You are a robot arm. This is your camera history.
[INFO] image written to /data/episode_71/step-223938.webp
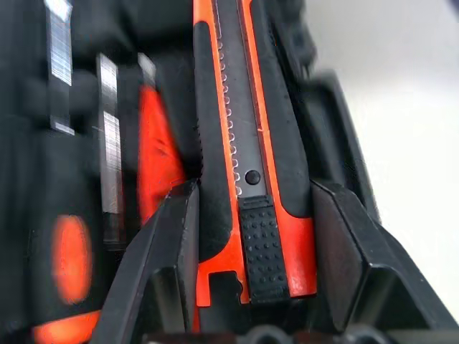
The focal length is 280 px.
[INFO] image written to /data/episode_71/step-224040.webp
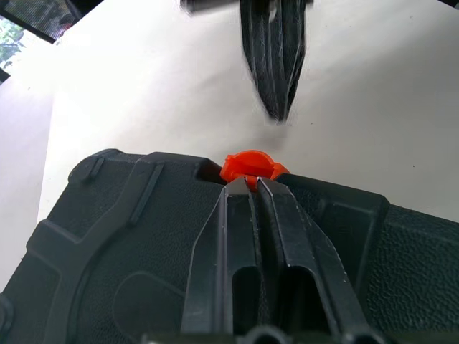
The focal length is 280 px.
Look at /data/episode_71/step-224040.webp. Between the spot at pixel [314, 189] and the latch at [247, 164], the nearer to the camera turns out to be the spot at pixel [314, 189].
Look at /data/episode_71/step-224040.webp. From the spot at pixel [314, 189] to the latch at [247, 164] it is 3.4 cm.
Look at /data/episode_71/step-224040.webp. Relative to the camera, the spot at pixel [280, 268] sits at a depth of 6.0 cm.
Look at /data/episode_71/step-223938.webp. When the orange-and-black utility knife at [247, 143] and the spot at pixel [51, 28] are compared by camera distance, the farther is the spot at pixel [51, 28].
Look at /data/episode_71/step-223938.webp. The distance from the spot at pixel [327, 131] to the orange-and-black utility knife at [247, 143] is 3.2 cm.
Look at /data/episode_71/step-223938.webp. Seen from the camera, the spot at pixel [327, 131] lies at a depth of 10.9 cm.
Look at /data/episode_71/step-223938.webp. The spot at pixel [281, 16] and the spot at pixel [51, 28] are 11.9 cm apart.
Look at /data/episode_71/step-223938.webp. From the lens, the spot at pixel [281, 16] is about 12.1 cm away.
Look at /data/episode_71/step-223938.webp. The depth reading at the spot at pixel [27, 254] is 10.6 cm.
